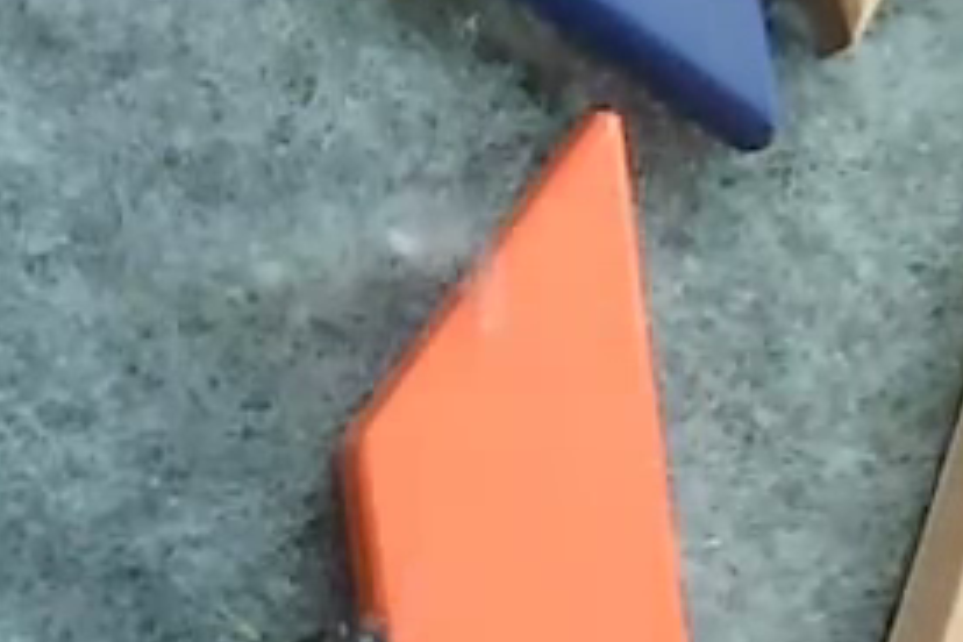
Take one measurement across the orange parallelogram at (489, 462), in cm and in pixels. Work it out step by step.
Real size ≈ 2.6 cm
Edge pixels: (340, 481), (665, 441)
Apparent size = sqrt((665 - 340)^2 + (481 - 441)^2) = 327 px
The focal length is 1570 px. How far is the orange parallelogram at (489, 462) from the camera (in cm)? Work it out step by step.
Distance = focal length * real size / apparent size = 1570 * 2.6 / 327 = 12.5 cm
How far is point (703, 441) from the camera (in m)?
0.135
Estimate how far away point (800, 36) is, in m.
0.136
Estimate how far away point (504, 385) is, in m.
0.121
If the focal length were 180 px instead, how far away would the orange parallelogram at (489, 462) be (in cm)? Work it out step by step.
Distance = focal length * real size / apparent size = 180 * 2.6 / 327 = 1.4 cm
